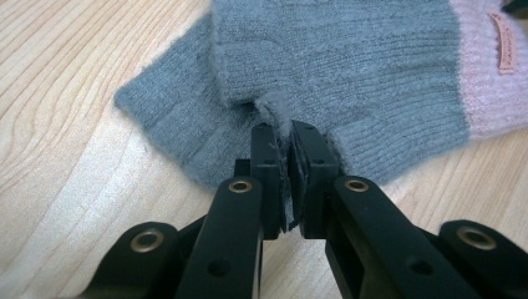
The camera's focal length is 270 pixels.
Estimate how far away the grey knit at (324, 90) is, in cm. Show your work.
Physical size ~ 15.6 cm
Edges: (116, 95), (457, 88)
Apparent size = sqrt((457 - 116)**2 + (95 - 88)**2) = 341 px
Distance = focal length * physical size / apparent size = 270 * 15.6 / 341 = 12.4 cm
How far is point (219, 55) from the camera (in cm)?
11.1
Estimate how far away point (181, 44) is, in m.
0.128
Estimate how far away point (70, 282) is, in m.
0.100
